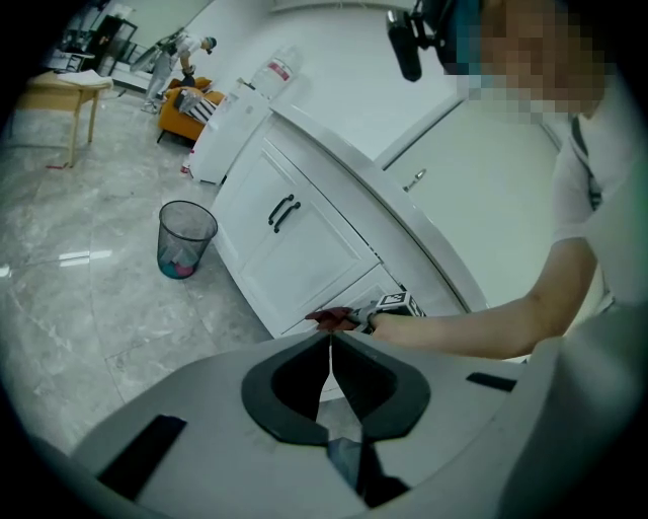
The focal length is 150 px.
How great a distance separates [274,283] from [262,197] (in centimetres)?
29.7

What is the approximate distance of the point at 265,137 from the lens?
440mm

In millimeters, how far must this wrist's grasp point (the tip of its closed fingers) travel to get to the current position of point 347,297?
315

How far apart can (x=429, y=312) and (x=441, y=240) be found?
0.617 feet

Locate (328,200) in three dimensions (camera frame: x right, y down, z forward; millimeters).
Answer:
(6, -156, 399)

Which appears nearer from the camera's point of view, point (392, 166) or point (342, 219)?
point (342, 219)

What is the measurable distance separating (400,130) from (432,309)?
0.934 m

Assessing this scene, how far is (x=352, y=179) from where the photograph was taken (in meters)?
0.365

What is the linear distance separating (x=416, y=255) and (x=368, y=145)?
76.1cm

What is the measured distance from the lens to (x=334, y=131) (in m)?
0.796

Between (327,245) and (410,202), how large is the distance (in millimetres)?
233

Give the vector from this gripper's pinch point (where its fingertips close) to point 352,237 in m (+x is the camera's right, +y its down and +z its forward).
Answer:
(0.060, -0.105, 0.278)

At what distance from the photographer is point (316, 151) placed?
1.268 ft

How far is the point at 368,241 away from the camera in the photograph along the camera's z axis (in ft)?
1.231

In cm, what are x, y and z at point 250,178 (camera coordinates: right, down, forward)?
(-27.5, -28.7, 48.8)

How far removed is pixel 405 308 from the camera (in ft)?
0.872

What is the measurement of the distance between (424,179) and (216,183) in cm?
167.4

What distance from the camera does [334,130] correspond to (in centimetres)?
79.6

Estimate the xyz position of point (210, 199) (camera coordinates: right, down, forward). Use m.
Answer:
(-0.923, -0.465, 1.000)

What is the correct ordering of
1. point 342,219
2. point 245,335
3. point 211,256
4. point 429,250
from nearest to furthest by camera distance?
point 429,250 → point 342,219 → point 245,335 → point 211,256

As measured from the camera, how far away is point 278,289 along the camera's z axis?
49.9 cm

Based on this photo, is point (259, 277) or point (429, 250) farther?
point (259, 277)

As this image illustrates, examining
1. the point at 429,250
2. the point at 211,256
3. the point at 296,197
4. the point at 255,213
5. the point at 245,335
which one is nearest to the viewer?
the point at 429,250

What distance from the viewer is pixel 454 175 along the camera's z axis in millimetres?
724

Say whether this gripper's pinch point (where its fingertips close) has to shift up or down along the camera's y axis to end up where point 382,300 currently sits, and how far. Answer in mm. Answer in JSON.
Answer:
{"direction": "down", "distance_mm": 42}

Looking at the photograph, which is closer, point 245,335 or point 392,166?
point 245,335

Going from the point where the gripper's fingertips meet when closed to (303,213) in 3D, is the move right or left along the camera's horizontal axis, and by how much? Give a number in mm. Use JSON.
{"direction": "left", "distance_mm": 75}
